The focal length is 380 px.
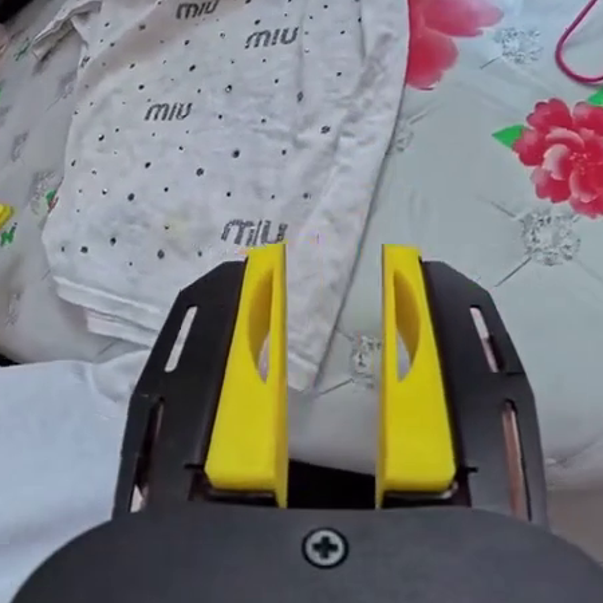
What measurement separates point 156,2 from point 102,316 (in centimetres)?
41.3

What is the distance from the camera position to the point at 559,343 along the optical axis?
0.210 m

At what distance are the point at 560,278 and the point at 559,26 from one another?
220 millimetres

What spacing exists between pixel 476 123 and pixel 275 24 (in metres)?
0.226

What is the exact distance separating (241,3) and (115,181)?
0.795 feet

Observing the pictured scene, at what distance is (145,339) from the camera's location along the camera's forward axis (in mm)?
319

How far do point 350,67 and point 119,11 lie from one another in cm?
40.4

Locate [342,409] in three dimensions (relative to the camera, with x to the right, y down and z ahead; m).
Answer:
(0.028, 0.075, 0.255)

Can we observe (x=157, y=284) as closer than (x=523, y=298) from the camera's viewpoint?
No

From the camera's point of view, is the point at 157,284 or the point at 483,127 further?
the point at 157,284

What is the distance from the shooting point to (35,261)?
396mm

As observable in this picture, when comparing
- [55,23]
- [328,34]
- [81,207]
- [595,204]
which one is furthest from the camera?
[55,23]

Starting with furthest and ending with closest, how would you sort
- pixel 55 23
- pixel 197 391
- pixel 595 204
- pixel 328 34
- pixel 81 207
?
pixel 55 23
pixel 81 207
pixel 328 34
pixel 595 204
pixel 197 391

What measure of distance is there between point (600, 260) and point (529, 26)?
0.205m

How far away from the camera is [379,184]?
26.2cm

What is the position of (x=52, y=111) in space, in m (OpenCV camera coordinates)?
(-0.366, -0.263, 0.433)

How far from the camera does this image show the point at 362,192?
0.258 meters

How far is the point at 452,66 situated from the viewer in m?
0.248

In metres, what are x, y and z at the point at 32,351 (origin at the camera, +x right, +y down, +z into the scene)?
(-0.317, 0.067, 0.383)

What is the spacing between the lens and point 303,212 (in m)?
0.275

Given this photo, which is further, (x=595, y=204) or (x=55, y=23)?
(x=55, y=23)

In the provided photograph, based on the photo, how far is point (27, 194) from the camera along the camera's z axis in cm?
42.5

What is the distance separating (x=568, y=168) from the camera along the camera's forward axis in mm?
214
